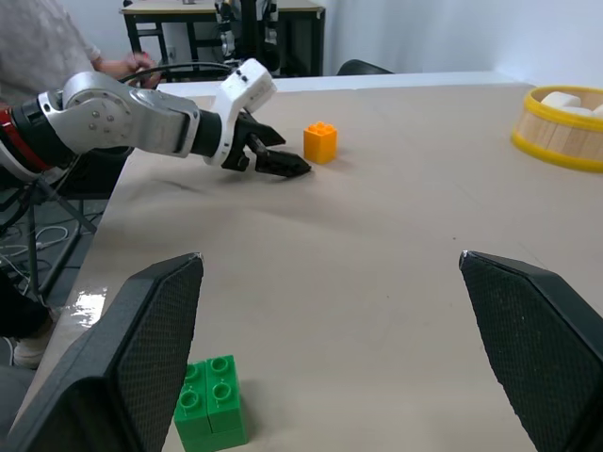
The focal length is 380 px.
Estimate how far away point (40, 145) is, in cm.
31.9
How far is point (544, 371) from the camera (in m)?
0.07
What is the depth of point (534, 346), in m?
0.07
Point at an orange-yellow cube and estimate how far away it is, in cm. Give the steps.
Position in the image: (318, 136)
Endpoints: (320, 122), (320, 163)
Size in the image = 163 - 122 = 41 px
Physical size ≈ 5.1 cm
Distance from the camera = focal length * physical size / size in the image = 380 * 5.1 / 41 = 47.3 cm
